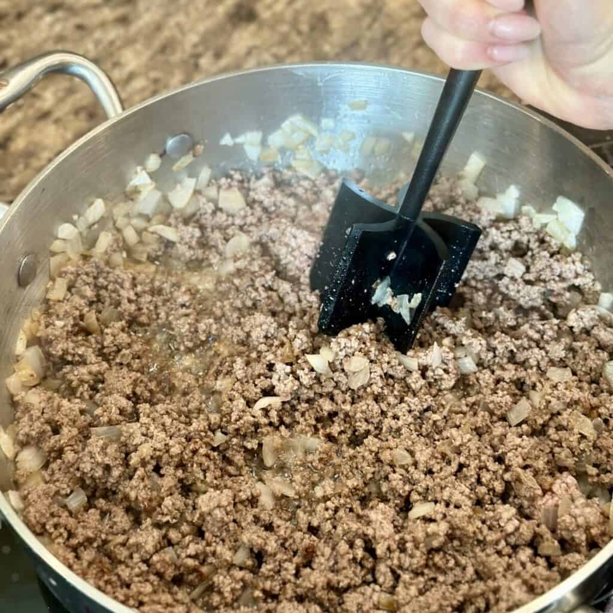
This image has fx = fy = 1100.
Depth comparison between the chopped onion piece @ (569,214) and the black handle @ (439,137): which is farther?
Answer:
The chopped onion piece
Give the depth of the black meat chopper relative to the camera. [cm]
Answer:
~45.3 cm
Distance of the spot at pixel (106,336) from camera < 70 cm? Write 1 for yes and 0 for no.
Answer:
1
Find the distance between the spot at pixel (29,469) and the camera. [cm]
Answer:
~42.3 cm
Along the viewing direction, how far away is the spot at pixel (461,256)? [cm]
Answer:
~46.5 cm
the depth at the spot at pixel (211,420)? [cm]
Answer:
~43.6 cm
